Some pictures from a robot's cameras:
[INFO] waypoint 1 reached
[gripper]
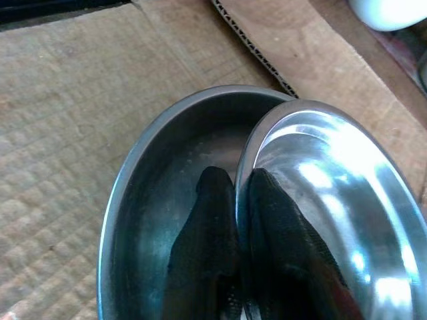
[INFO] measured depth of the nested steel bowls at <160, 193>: 0.125 m
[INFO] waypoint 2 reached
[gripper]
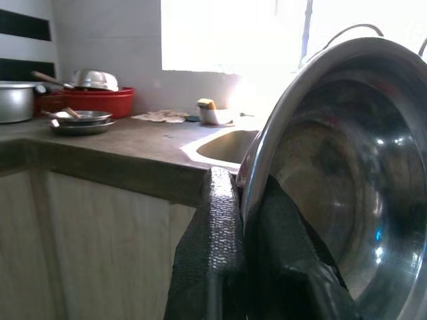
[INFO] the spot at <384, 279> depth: 0.154 m
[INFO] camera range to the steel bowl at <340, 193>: 0.156 m
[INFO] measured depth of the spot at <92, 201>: 0.683 m
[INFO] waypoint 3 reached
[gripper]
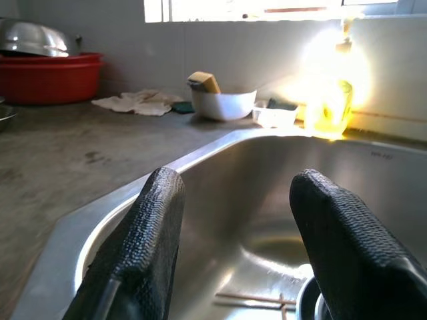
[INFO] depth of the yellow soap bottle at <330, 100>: 0.434 m
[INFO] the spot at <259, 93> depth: 0.563 m
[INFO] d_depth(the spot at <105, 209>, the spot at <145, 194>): 0.152 m
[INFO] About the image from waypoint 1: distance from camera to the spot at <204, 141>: 0.136 m
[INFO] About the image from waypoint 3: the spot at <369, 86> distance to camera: 0.461 m
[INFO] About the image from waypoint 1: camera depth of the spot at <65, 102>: 0.120 m
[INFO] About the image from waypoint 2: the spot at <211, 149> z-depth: 0.742 m
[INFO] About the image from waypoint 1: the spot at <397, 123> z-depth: 0.252 m
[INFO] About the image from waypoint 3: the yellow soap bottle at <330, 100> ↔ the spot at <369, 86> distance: 0.088 m
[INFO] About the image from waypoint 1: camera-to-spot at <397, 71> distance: 0.315 m
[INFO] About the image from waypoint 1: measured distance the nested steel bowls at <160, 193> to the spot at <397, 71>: 0.325 m
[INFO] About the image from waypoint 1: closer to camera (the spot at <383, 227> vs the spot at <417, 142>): the spot at <383, 227>
